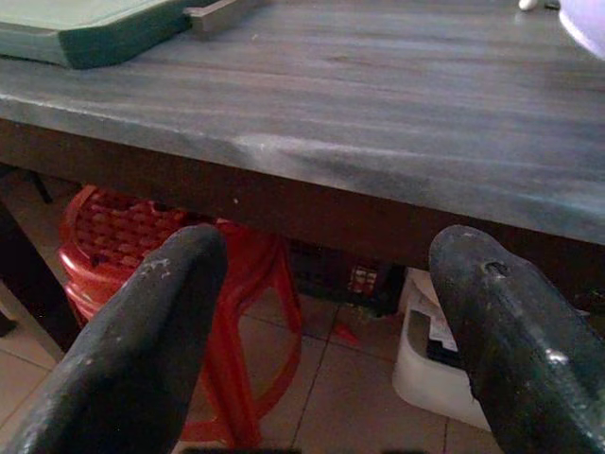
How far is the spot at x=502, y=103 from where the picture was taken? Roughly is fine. roughly 21 cm
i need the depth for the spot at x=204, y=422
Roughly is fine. roughly 62 cm
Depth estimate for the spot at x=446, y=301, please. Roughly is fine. roughly 9 cm
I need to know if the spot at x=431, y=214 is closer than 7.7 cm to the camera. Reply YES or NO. NO
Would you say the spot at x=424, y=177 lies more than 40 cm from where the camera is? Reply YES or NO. NO
